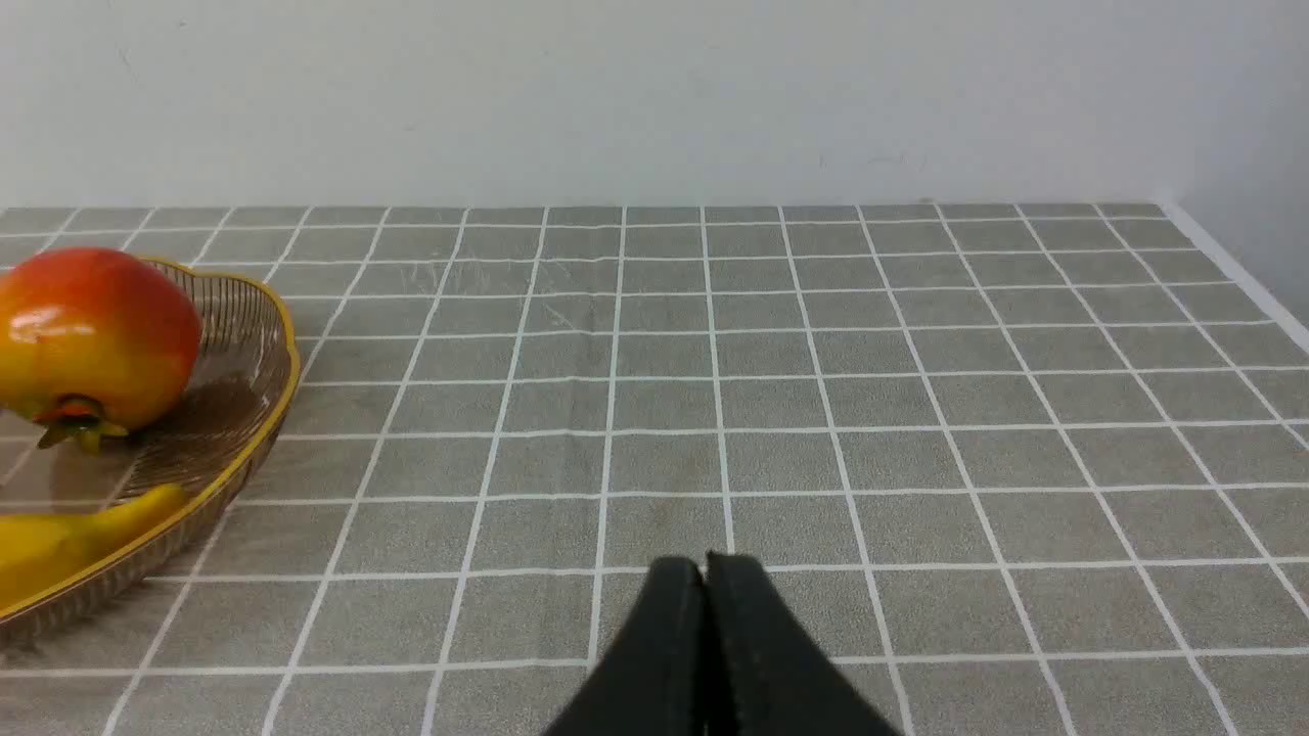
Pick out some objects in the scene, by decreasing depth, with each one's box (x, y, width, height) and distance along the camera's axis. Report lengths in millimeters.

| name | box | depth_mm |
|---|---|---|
| brown wicker basket | [0, 259, 301, 391] | 406 |
| yellow banana | [0, 484, 189, 127] | 299 |

